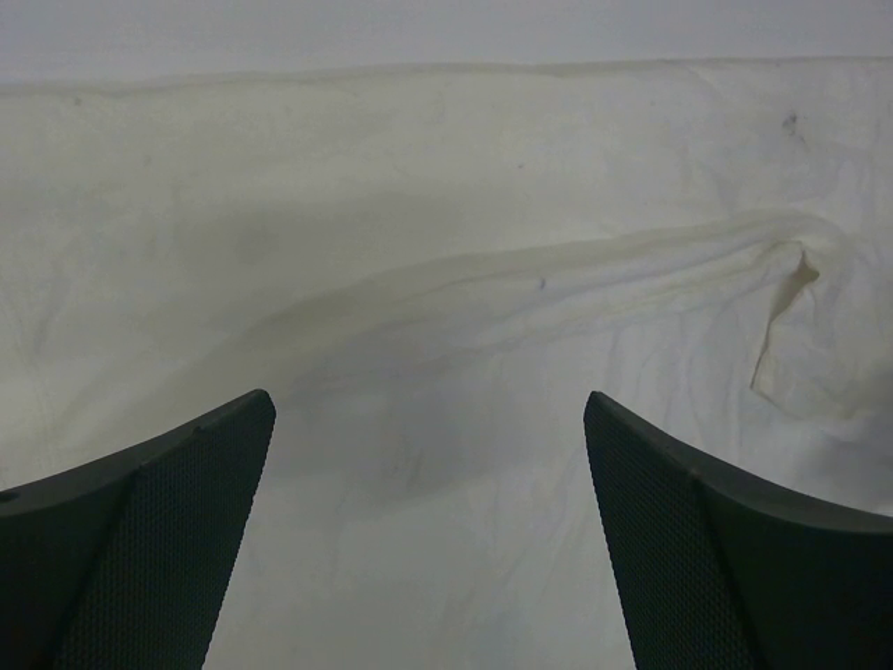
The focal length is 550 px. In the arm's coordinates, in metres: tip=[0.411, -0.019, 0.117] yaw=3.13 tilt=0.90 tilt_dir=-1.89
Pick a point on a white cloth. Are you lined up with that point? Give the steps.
White cloth: pixel (436, 254)
Going straight down, the gripper lands at: (353, 368)
Gap right in the image ≈ 0.037 m
Gap up in the image ≈ 0.051 m
Image right, in the arm's axes = (cos(yaw), sin(yaw)) = (cos(3.13), sin(3.13)) = (-1.000, 0.012)
Image up, in the arm's axes = (-sin(yaw), cos(yaw)) = (-0.012, -1.000)
Move = gap right × image right + gap up × image up = 0.037 × (-1.000, 0.012) + 0.051 × (-0.012, -1.000) = (-0.038, -0.051) m
Target = tip + move = (0.411, -0.019) + (-0.038, -0.051) = (0.373, -0.070) m
Length of the move = √((-0.038)² + (-0.051)²) = 0.064 m
Lined up (within 0.02 m)? 0.064 ≥ 0.02, so no
